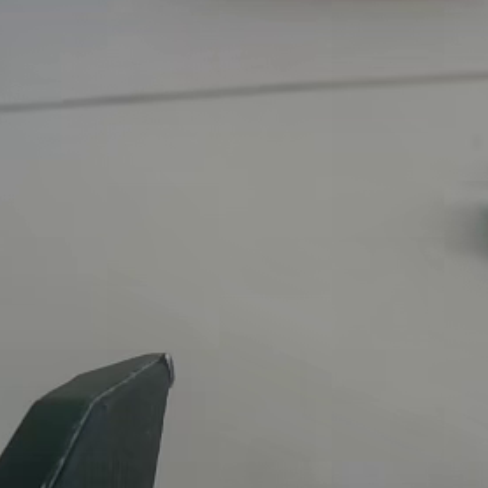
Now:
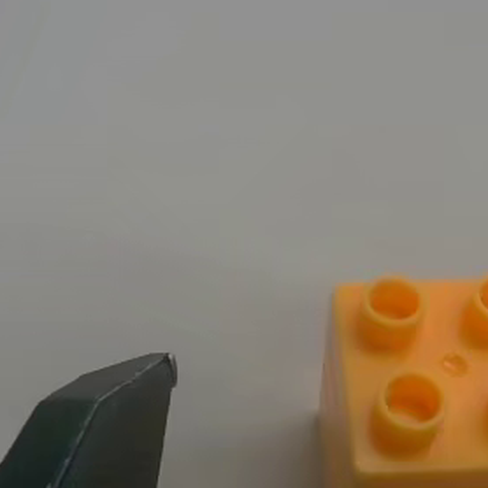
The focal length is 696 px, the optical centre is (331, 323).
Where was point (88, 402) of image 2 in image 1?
on the gripper
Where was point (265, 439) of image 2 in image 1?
out of view
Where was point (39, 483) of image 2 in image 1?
on the gripper
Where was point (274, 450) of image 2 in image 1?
out of view
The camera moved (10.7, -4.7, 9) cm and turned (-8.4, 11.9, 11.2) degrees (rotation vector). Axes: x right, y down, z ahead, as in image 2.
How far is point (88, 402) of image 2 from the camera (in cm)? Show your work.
In image 1: it moves with the camera, so can't triangulate
Estimated depth ≈ 7.0 cm
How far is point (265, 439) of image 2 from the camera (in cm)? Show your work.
In image 1: out of view, so can't triangulate
Estimated depth ≈ 11.6 cm
